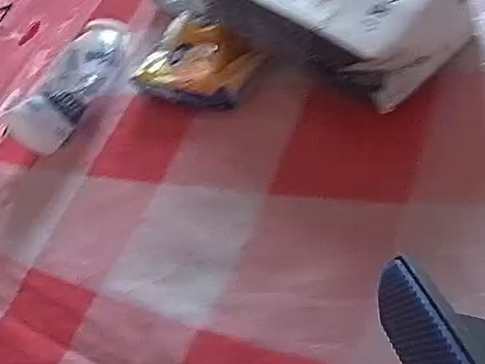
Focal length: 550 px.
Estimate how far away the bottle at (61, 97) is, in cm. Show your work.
Actual size ≈ 9.8 cm
Edge pixels: (20, 143), (127, 27)
Size in the image = √((127 - 20)² + (143 - 27)²) = 158 px
Distance = focal length · actual size / size in the image = 550 · 9.8 / 158 = 34.1 cm
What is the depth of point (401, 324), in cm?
9.8
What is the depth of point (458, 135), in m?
0.165
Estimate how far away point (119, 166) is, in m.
0.269
